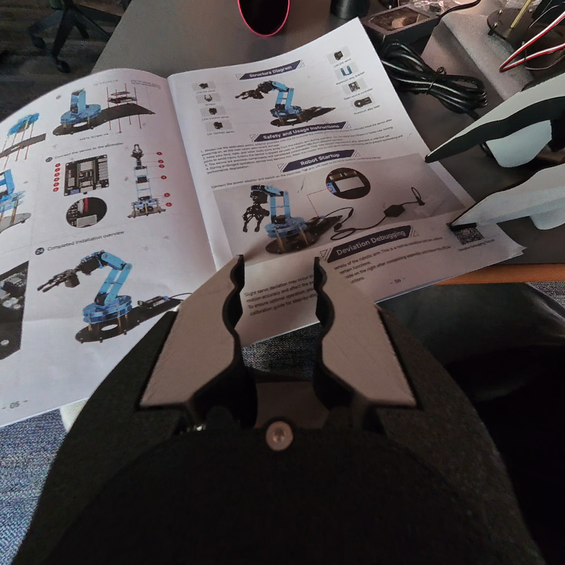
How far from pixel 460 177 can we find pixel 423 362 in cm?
20.5

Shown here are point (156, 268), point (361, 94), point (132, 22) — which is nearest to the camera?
point (156, 268)

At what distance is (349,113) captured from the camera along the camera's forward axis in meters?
0.230

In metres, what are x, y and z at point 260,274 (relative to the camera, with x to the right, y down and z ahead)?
(-0.013, -0.005, 0.147)

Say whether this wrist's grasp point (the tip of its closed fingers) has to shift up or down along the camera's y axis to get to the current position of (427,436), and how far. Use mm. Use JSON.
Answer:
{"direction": "down", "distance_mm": 50}

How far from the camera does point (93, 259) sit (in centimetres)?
14.2

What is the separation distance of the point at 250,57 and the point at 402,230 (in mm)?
276

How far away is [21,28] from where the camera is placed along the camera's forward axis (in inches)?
67.45

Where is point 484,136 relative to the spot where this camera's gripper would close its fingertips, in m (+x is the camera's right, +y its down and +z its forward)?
(0.155, -0.097, 0.029)

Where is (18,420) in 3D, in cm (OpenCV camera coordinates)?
(-11.7, 6.1, 10.5)

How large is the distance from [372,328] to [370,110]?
0.240 m

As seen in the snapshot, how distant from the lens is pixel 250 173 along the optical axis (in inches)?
7.28

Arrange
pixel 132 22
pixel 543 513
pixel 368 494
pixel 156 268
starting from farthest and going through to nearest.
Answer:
pixel 132 22
pixel 543 513
pixel 156 268
pixel 368 494

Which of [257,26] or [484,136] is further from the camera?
[257,26]

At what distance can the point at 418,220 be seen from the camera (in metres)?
0.178

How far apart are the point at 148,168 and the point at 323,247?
0.144 metres

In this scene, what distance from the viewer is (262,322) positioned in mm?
136

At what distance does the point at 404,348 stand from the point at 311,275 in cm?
8.1

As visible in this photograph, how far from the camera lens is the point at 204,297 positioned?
10.0cm

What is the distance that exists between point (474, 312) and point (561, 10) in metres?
0.387

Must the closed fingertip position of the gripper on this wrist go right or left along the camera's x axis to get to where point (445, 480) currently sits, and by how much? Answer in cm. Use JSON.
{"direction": "right", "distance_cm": 3.1}

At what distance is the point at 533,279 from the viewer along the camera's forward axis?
183 millimetres

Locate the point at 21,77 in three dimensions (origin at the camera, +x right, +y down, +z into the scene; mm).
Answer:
(-1604, -1260, 1456)

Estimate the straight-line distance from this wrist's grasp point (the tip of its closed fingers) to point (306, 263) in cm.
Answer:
1.6

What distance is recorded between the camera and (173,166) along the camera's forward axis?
18.2 cm

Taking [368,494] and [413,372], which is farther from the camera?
[413,372]

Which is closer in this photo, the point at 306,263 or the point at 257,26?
the point at 306,263
